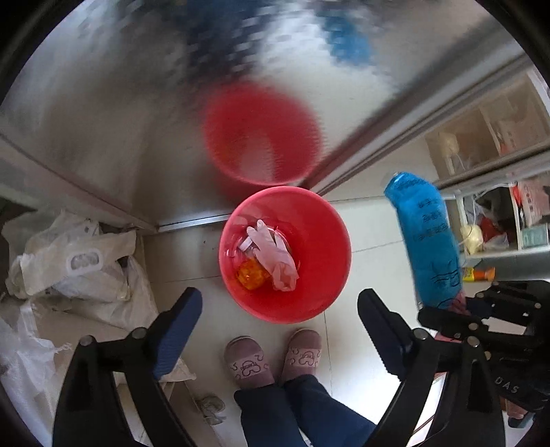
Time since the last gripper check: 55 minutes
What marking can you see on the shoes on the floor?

The shoes have a pale, swirling design on their tops.

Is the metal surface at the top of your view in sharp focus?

No, the metal surface at the top looks blurry.

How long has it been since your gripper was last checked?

It has been 55 minutes since my gripper was last checked.

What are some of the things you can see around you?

A red bin, plastic bags, shoes, floor tiles and a blue wrapper

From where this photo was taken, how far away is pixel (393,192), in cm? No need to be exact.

12

